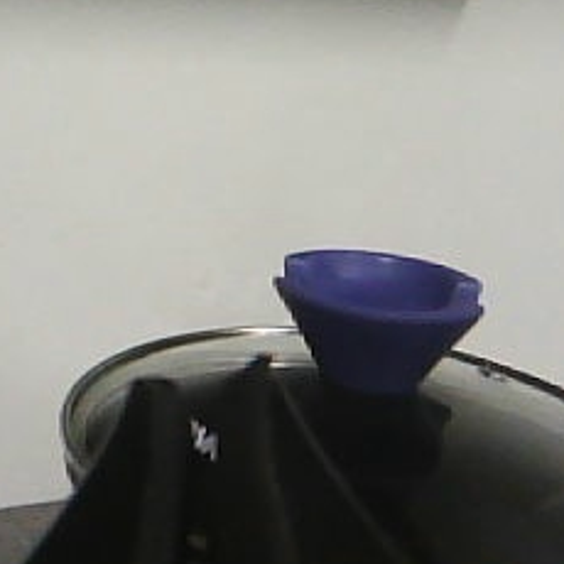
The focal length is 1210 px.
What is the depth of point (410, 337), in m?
0.307
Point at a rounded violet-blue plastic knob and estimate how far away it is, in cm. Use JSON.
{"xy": [378, 315], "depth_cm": 30.6}
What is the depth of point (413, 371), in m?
0.320
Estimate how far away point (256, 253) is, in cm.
61.0
